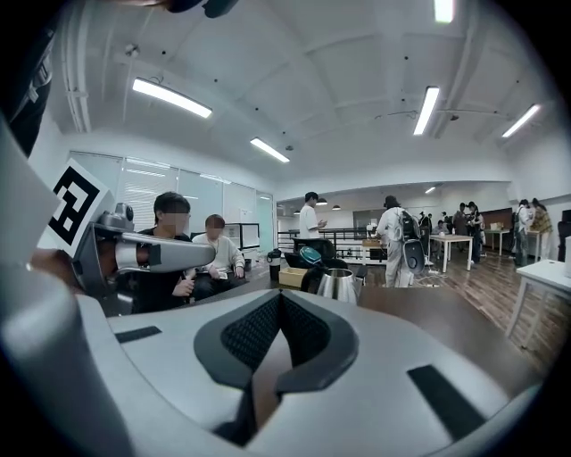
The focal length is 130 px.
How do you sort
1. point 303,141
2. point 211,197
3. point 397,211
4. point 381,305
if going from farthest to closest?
point 303,141
point 211,197
point 397,211
point 381,305

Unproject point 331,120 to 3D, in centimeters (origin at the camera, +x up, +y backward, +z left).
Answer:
(253.4, -268.9, -113.0)

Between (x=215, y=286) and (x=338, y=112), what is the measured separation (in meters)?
3.913

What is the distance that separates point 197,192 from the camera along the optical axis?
2.567 metres

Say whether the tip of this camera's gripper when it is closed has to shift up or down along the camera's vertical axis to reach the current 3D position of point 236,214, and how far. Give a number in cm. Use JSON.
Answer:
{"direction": "up", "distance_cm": 31.0}

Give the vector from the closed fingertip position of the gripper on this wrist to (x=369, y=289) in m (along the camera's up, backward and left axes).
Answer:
(-0.312, -0.533, -0.483)

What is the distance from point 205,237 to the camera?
4.251 ft

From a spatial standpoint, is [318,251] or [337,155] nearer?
[318,251]

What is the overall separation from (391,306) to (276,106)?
349.7 centimetres

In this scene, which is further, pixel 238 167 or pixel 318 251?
pixel 238 167

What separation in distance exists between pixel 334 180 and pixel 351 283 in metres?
3.903

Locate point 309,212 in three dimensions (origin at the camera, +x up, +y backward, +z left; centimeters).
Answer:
(18.1, -204.4, -37.4)

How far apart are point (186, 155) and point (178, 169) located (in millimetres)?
410

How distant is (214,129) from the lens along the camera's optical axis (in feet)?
8.488

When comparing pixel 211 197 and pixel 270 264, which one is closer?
pixel 270 264

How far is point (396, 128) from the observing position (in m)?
2.425

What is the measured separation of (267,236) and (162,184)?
310.1 centimetres

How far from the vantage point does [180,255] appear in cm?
11.9

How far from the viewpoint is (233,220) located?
3.263m

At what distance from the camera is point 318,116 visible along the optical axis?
2615 millimetres

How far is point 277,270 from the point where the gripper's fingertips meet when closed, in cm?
80.9

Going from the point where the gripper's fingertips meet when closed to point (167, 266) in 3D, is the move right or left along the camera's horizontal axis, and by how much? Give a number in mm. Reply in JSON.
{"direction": "left", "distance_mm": 112}

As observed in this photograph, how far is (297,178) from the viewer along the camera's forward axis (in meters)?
4.397

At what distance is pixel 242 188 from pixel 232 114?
1851 millimetres

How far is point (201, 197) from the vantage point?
103.41 inches

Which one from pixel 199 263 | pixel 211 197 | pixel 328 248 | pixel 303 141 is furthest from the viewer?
pixel 303 141

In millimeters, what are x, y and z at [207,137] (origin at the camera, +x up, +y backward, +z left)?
(2169, -2758, 1933)
